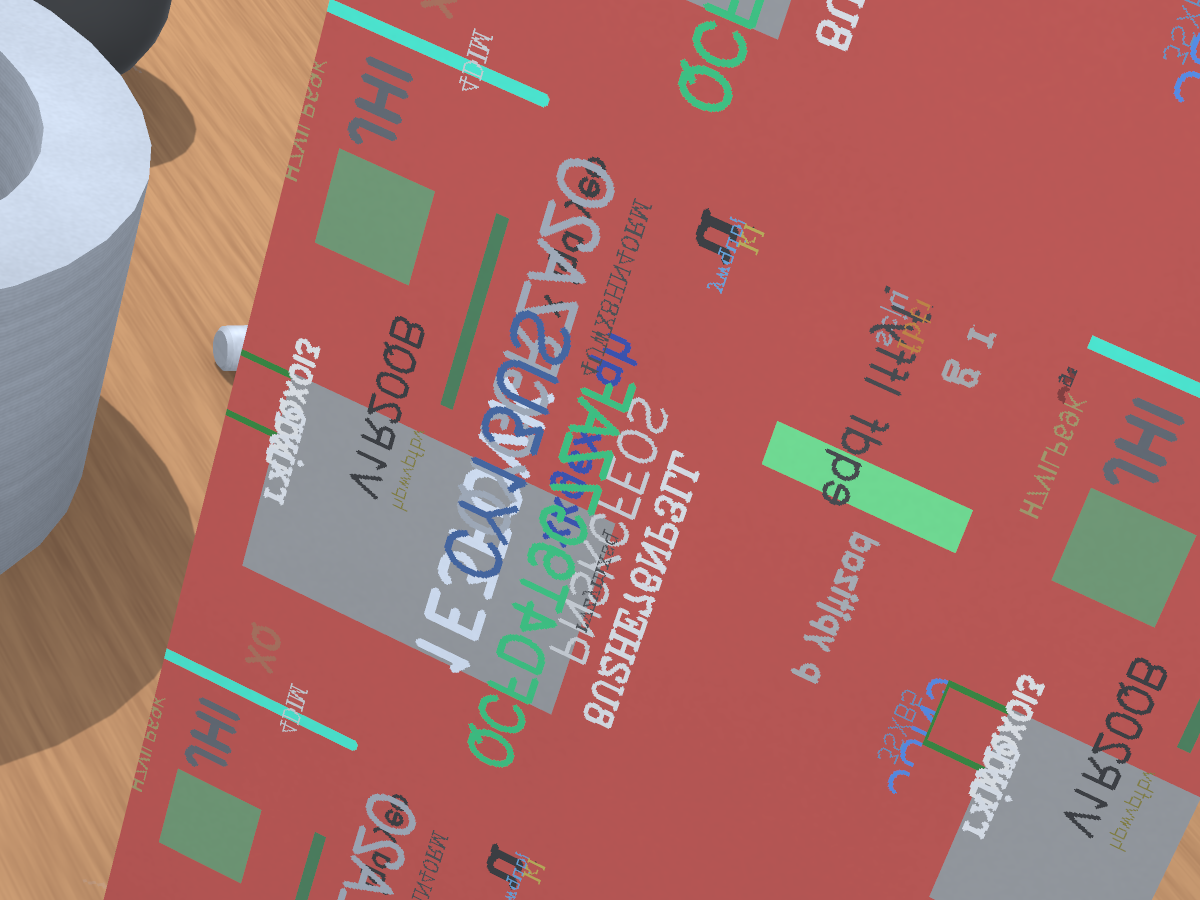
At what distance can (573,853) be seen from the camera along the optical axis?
30.2cm

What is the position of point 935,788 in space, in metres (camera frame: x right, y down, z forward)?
(0.029, 0.030, 0.284)

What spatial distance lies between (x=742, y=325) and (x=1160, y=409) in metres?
0.04

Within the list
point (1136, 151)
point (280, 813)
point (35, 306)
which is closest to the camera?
point (1136, 151)

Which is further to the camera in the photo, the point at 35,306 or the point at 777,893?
the point at 35,306

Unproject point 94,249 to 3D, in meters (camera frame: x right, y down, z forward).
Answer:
(-0.063, -0.025, 0.403)

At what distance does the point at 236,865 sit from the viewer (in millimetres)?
319

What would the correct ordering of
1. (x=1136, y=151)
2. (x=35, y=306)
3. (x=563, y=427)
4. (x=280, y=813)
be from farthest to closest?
(x=35, y=306) → (x=280, y=813) → (x=563, y=427) → (x=1136, y=151)

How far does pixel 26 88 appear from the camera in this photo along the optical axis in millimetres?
433

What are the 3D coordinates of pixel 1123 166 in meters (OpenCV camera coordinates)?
(0.041, -0.022, 0.253)

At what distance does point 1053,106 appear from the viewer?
253 mm

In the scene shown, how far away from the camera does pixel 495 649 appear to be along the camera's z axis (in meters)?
0.30

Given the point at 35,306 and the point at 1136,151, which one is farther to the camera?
the point at 35,306

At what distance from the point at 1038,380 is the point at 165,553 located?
0.648 feet

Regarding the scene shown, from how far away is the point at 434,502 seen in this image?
29.1cm

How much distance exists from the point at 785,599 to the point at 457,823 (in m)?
0.04

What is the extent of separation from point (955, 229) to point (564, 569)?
0.05 m

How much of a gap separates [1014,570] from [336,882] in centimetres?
8.1

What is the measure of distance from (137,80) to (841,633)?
0.29m

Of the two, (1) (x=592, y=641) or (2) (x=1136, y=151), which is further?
(1) (x=592, y=641)

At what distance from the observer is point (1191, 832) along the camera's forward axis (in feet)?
1.47

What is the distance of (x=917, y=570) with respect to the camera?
27.5 cm

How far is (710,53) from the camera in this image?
262 mm
